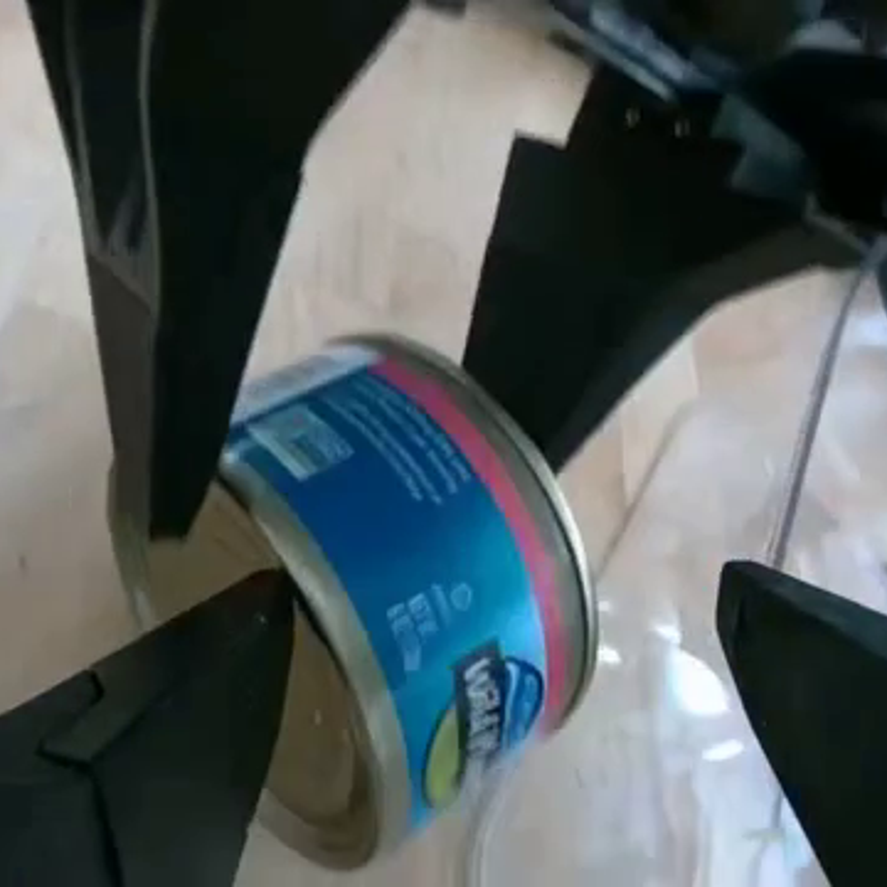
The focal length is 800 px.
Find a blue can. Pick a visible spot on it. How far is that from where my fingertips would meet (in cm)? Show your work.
Where the fingertips would meet: pixel (506, 592), depth: about 11.0 cm
Blue can: pixel (390, 481), depth: about 11.0 cm
Forward = object depth - fingertip depth = 11.0 - 11.0 = 0.0 cm
Right of the fingertips: about -1.6 cm
Down from the fingertips: about -1.5 cm
Distance = sqrt(forward^2 + right^2 + down^2) = sqrt(0.0^2 + (-1.6)^2 + (-1.5)^2) = 2.2 cm
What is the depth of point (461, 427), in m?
0.119
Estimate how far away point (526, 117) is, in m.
0.354
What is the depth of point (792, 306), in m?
0.417
